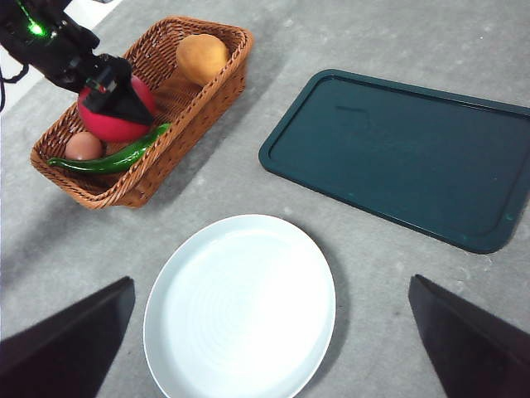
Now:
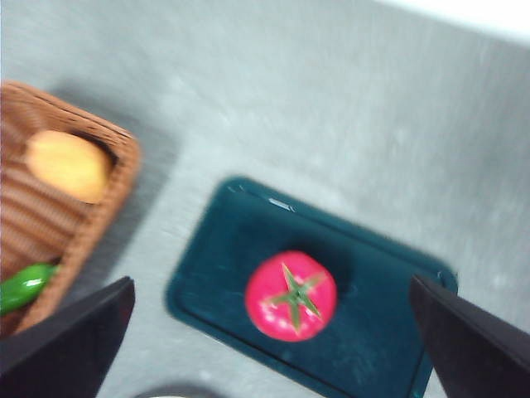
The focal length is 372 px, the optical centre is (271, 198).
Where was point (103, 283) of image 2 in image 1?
[213, 151]
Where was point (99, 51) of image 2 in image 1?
[234, 14]
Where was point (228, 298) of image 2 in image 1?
[314, 153]
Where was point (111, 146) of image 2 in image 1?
[234, 43]
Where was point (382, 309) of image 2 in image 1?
[468, 153]
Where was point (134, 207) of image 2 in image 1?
[245, 101]
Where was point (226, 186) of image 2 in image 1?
[320, 78]
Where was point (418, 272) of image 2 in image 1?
[509, 122]
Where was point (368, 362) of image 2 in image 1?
[452, 196]
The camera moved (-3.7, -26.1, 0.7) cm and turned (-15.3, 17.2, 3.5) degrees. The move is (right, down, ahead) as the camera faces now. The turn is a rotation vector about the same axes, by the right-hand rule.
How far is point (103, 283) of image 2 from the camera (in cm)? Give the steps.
In image 1: (213, 151)
Lens distortion: small
Corrected for the turn = (213, 151) rotated by (15.3, -17.2, -3.5) degrees = (72, 40)
Disparity in y = 40 - 283 = -243 px
Pixels from centre = 40 - 198 = -158 px
Depth = (focal length * move down - pixels from centre * move ahead) / disparity = (372 * (-26.1) - (-158) * 0.7) / (-243) = (-9709.2 - (-110.6)) / (-243) = -9598.6 / (-243) = 39.5 cm
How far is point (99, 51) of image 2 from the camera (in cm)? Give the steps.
In image 1: (234, 14)
Lens distortion: small
Corrected for the turn = (234, 14) rotated by (15.3, -17.2, -3.5) degrees = (73, -153)
Disparity in y = -153 - 51 = -204 px
Pixels from centre = -153 - 198 = -351 px
Depth = (focal length * move down - pixels from centre * move ahead) / disparity = (372 * (-26.1) - (-351) * 0.7) / (-204) = (-9709.2 - (-245.7)) / (-204) = -9463.5 / (-204) = 46.4 cm
